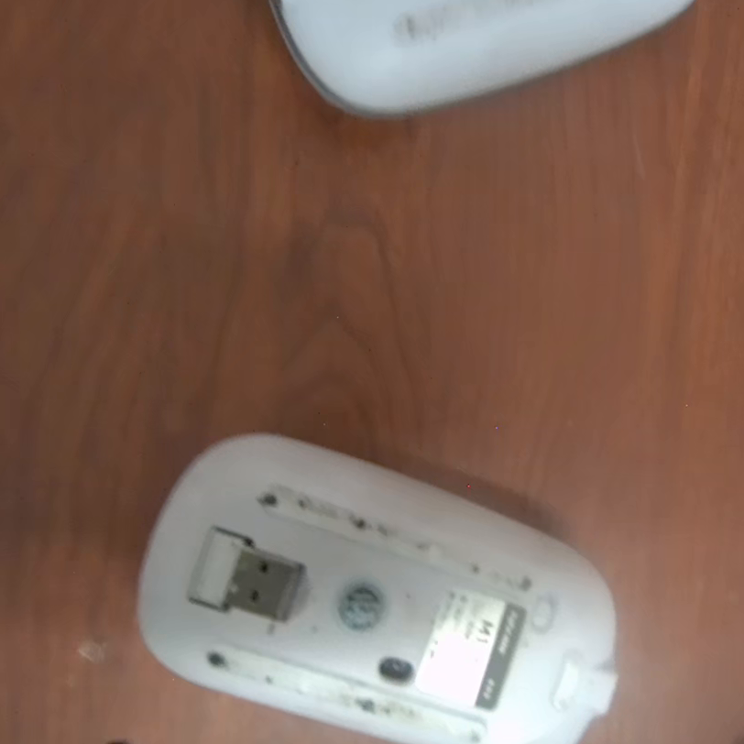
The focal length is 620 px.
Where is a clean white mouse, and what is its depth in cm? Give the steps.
Location: (341, 596)
Edge pixels: (153, 534), (615, 672)
Size in pixels = √((615 - 153)² + (672 - 534)²) = 482 px
True size ≈ 11.0 cm
Distance = focal length × true size / size in pixels = 620 × 11.0 / 482 = 14.1 cm
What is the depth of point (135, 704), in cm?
15.0
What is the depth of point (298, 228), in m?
0.152
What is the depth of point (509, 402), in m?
0.167
